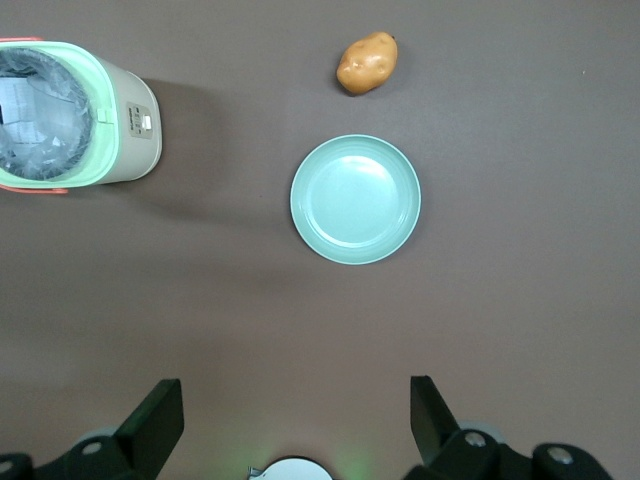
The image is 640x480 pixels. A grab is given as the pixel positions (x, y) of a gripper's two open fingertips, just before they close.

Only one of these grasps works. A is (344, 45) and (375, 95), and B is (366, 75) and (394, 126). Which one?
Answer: A

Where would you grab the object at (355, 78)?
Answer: [[355, 37], [378, 94]]

